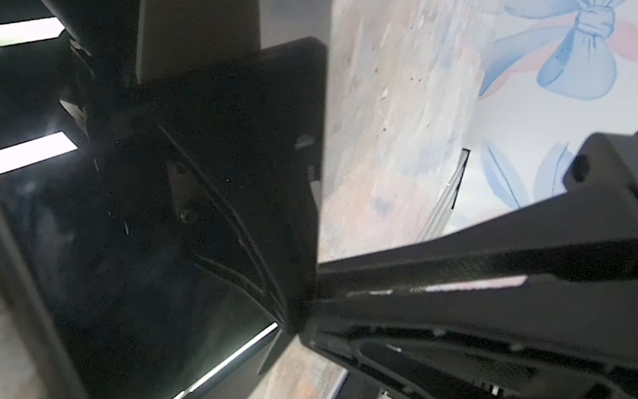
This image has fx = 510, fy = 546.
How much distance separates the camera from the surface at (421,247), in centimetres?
I'd say 15 cm.
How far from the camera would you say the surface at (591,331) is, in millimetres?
Its depth is about 130 mm.
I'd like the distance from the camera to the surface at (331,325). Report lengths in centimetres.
It's roughly 14 cm from the lens.
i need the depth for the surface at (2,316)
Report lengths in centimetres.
That's 6 cm.
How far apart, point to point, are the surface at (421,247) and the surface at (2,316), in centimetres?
Best guess: 11 cm.
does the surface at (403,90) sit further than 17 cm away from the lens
yes
